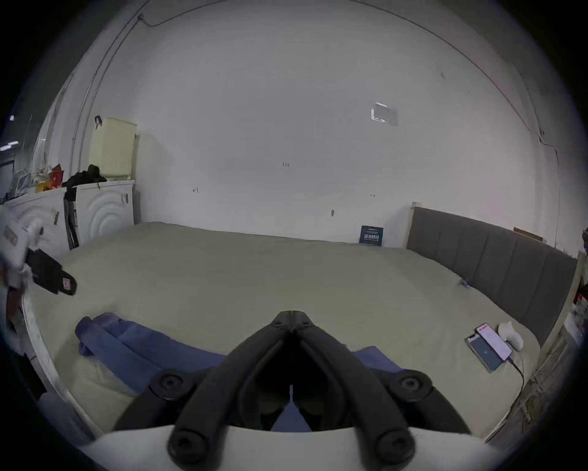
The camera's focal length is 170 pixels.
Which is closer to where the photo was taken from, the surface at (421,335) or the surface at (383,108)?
surface at (421,335)

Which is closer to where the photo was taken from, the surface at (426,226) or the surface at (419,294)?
surface at (419,294)

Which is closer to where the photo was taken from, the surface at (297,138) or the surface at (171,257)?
surface at (171,257)

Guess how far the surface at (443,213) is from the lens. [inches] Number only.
29.0

